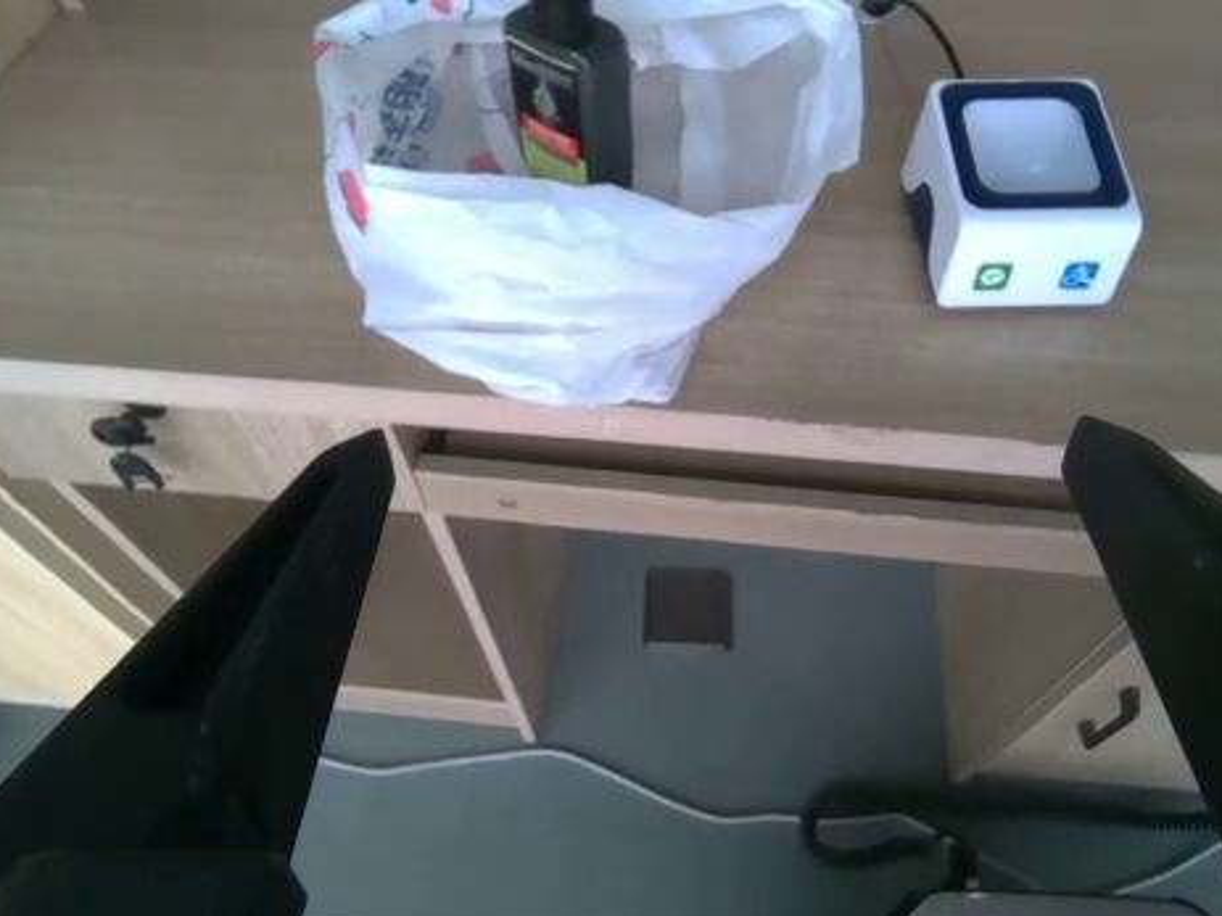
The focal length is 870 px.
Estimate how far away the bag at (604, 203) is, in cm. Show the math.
Actual size ~ 22.1 cm
Opposite edges: (328, 203), (811, 203)
Size in pixels = 811 - 328 = 483 px
Distance = focal length * actual size / size in pixels = 870 * 22.1 / 483 = 39.8 cm
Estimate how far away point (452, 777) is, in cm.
102.4
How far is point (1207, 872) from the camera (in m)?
0.985
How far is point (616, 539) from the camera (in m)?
1.193
